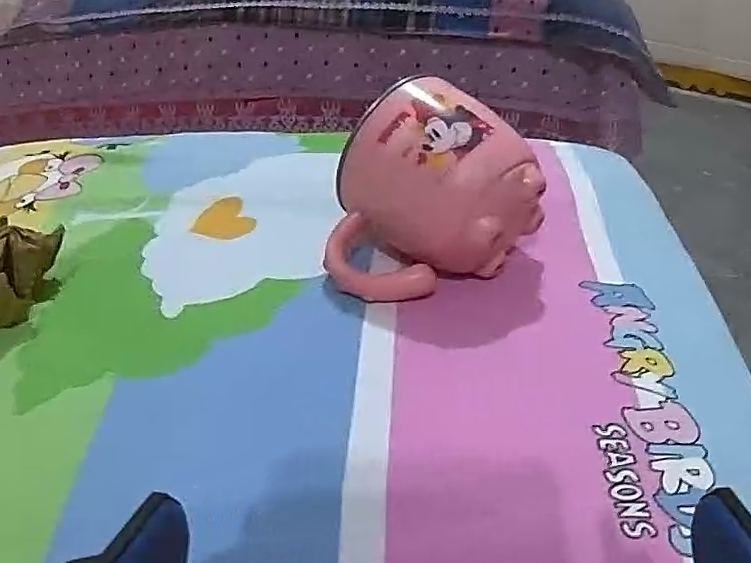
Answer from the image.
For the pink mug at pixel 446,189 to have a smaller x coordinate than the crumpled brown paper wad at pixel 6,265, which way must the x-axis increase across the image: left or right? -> Left.
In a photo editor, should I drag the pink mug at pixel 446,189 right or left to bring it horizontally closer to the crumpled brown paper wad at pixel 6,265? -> Left.
